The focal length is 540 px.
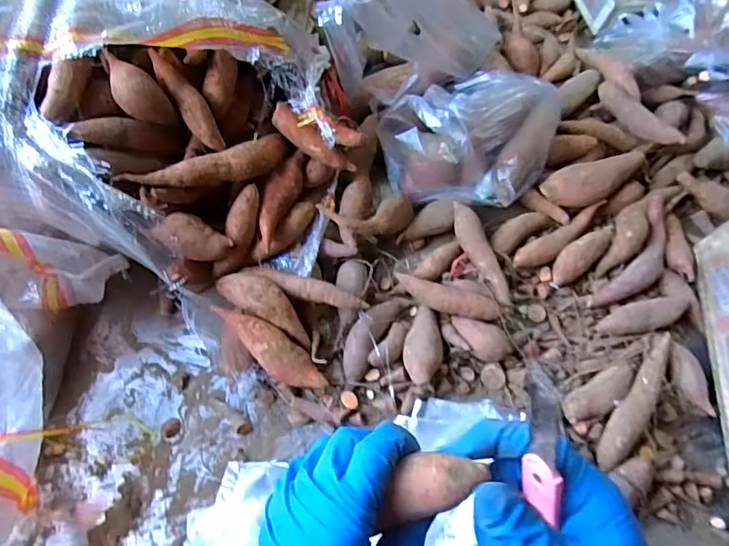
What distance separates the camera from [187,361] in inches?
22.42

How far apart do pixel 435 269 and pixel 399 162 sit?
0.481 ft

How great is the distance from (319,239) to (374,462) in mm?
364

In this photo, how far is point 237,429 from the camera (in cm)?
52.4

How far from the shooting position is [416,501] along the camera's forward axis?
0.252m

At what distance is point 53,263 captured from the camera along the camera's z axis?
50.2 centimetres

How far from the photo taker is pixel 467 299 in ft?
1.847

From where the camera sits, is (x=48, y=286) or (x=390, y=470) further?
(x=48, y=286)

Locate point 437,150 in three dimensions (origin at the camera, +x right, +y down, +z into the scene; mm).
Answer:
(84, -142, 617)

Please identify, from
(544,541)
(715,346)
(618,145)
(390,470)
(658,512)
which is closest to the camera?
(544,541)

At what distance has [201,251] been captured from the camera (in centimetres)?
53.7

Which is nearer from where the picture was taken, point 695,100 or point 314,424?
point 314,424

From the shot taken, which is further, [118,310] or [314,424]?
[118,310]

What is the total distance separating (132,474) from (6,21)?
1.451ft

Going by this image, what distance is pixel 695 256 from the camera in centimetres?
62.2

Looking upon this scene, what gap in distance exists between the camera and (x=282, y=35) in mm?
559

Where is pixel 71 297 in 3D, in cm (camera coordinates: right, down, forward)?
(-28.9, 2.4, 53.0)

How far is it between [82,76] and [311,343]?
0.331 meters

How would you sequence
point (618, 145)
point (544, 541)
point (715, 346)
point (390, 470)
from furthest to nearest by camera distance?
point (618, 145), point (715, 346), point (390, 470), point (544, 541)

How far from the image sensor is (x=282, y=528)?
0.855 ft

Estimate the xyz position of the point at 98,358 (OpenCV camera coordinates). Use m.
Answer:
(-0.285, 0.091, 0.574)

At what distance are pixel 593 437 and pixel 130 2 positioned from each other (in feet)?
1.986

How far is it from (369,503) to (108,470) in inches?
14.52
